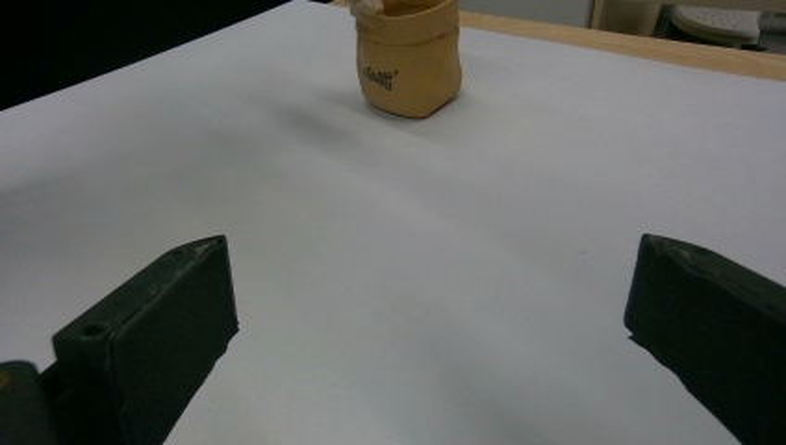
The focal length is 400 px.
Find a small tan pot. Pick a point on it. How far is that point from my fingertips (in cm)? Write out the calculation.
Where the fingertips would meet: at (424, 245), depth ≈ 11.2 cm
Small tan pot: at (410, 58), depth ≈ 28.2 cm
Ahead = object depth - fingertip depth = 28.2 - 11.2 = 17.0 cm
Right of the fingertips ≈ 0.4 cm
Down from the fingertips ≈ -12.1 cm
Total distance = √(ahead² + right² + down²) = √(17.0² + 0.4² + (-12.1)²) = 20.9 cm
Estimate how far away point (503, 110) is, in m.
0.305
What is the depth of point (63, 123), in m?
0.418
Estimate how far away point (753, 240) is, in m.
0.185
